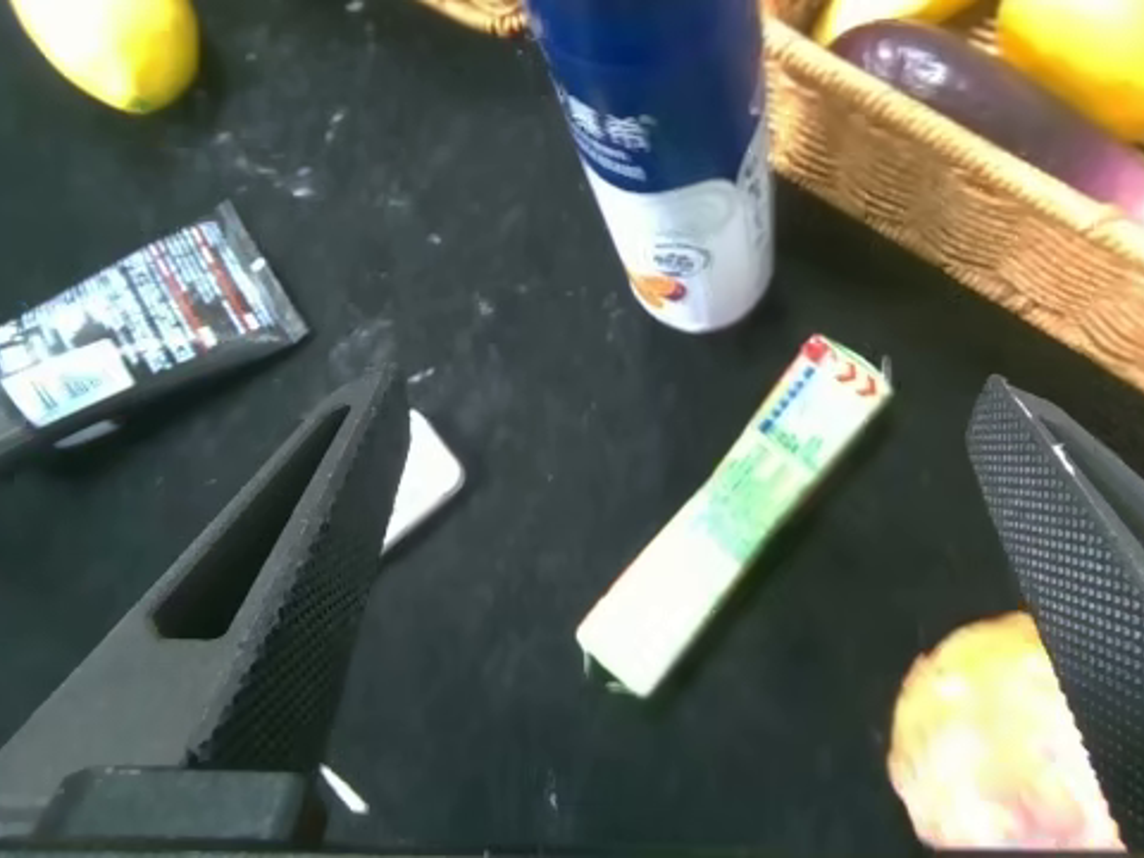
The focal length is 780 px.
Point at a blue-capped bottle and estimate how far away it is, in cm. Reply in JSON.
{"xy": [654, 60], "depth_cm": 14.2}
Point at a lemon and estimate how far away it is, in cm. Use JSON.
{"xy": [120, 44], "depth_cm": 30.0}
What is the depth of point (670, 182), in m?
0.18
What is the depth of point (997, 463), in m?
0.12
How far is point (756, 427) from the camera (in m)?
0.25
